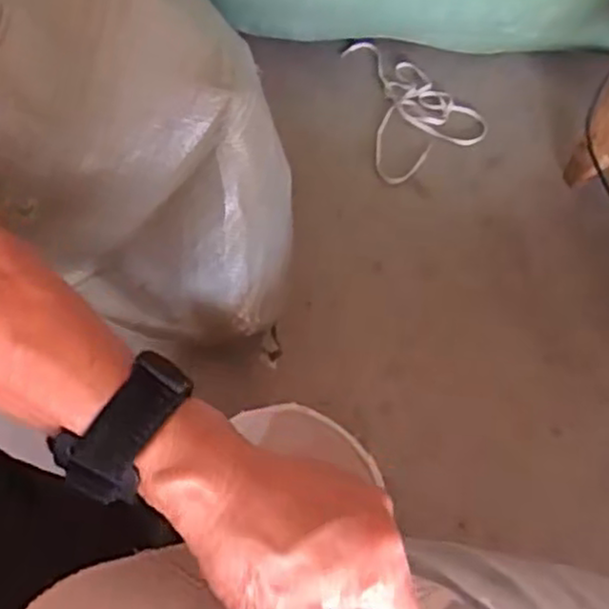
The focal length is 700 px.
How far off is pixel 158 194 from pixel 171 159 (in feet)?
0.105

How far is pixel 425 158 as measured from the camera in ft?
3.253

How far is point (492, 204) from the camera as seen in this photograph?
953 millimetres

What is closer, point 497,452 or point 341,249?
point 497,452

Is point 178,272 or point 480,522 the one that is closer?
point 178,272

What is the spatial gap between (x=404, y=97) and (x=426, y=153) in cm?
10.9

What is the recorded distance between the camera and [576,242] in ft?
2.998

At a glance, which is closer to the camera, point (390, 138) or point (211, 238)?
point (211, 238)

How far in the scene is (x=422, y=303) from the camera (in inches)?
34.37

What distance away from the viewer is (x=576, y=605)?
0.525 metres

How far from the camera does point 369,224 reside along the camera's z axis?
3.099 ft

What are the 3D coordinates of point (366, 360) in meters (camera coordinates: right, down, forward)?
(0.072, 0.063, 0.829)

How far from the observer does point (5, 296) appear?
0.843ft

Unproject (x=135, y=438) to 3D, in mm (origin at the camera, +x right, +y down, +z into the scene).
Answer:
(-62, 49, 266)

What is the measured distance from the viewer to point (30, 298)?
0.260 m

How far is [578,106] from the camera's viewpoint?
1.016 m

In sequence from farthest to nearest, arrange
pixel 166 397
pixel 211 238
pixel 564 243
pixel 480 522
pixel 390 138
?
1. pixel 390 138
2. pixel 564 243
3. pixel 480 522
4. pixel 211 238
5. pixel 166 397

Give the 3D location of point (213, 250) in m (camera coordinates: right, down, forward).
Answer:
(-0.080, -0.049, 0.614)

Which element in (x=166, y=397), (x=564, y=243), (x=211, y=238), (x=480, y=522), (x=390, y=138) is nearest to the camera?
(x=166, y=397)

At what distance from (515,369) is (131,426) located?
2.085ft

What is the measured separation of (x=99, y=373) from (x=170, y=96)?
1.198 feet

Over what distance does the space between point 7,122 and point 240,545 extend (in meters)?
0.307

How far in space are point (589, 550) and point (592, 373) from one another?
0.637 ft
